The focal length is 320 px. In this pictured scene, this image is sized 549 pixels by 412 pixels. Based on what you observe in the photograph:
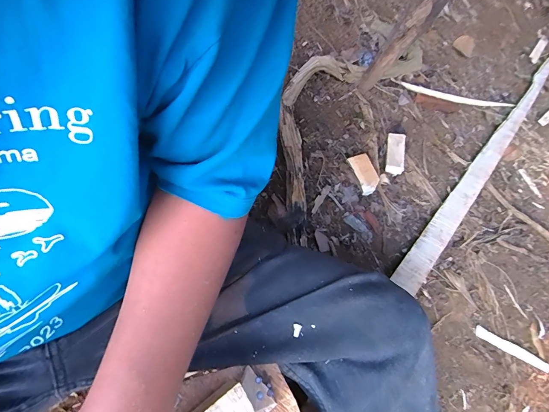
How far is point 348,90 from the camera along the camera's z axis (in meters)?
0.782

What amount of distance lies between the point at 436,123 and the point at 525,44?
932 millimetres

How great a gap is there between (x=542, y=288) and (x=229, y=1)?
0.914 metres

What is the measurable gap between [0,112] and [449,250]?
0.764 meters

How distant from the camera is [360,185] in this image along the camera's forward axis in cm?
69.2

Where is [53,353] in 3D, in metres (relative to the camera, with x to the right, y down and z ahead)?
(-0.183, 0.122, 0.268)

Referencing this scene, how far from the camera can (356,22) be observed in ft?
2.757

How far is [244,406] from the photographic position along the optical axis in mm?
280

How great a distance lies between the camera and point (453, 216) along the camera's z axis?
0.720 meters

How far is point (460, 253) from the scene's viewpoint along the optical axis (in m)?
0.713

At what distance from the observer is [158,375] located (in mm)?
215

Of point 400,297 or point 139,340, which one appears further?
point 400,297

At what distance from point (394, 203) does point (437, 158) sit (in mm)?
206

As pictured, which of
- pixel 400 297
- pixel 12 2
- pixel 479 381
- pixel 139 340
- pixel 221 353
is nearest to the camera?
pixel 12 2

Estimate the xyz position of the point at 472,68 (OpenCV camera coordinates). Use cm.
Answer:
(65.3, -45.4, 107.2)

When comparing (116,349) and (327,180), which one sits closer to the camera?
(116,349)

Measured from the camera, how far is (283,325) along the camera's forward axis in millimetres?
350

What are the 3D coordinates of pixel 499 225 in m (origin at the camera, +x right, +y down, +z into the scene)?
(0.533, 0.047, 0.770)

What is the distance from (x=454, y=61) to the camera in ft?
3.533

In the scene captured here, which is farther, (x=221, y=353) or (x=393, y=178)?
(x=393, y=178)

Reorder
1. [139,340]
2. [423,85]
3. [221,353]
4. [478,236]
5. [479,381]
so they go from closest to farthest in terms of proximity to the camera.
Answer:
[139,340] < [221,353] < [479,381] < [478,236] < [423,85]

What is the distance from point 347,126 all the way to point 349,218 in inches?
8.67

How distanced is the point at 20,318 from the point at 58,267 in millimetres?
48
